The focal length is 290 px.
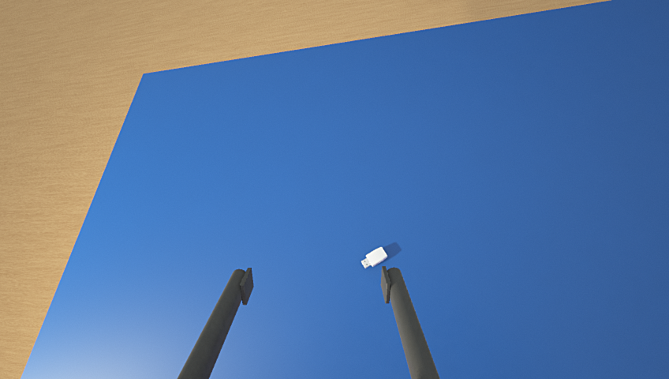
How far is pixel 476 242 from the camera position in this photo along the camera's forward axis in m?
0.28

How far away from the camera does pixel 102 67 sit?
7.028ft

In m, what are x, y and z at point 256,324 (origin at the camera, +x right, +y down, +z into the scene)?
(-0.081, 0.138, 0.298)

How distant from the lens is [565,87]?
12.82 inches

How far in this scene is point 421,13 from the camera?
164.4 centimetres

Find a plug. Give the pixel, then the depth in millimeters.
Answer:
[374, 257], 290 millimeters

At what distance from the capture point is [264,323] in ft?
0.97

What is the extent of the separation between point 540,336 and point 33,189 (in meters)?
2.54

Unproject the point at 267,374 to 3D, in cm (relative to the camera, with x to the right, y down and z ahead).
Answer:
(-6.4, 17.7, 27.7)

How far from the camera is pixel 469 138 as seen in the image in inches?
12.87

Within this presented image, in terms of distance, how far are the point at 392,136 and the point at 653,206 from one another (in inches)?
9.77

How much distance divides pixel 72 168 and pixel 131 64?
2.751 ft

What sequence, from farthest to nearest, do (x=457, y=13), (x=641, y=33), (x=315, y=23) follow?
(x=315, y=23), (x=457, y=13), (x=641, y=33)

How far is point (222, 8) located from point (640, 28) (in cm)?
239.8

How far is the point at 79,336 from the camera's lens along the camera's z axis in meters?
0.34

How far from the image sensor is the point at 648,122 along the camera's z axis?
0.955 ft

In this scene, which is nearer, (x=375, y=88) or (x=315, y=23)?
(x=375, y=88)

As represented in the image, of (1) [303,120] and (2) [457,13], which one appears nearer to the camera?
(1) [303,120]
